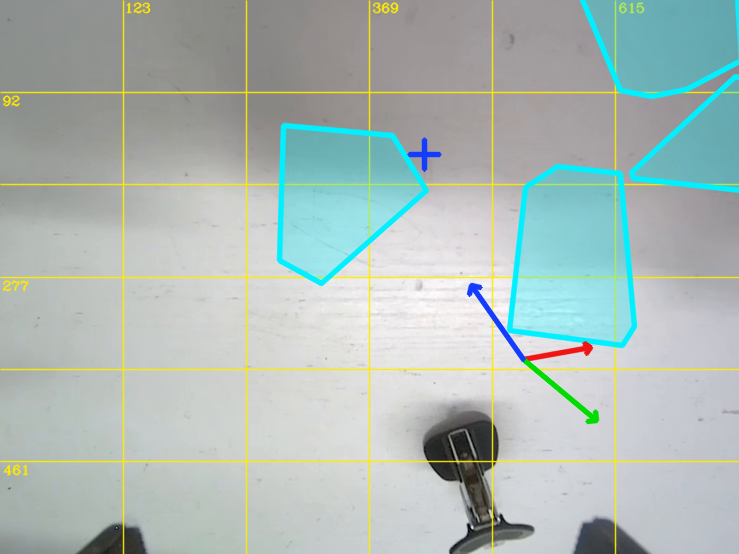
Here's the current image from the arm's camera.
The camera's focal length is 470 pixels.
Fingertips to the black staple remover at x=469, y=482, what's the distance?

roughly 10.6cm

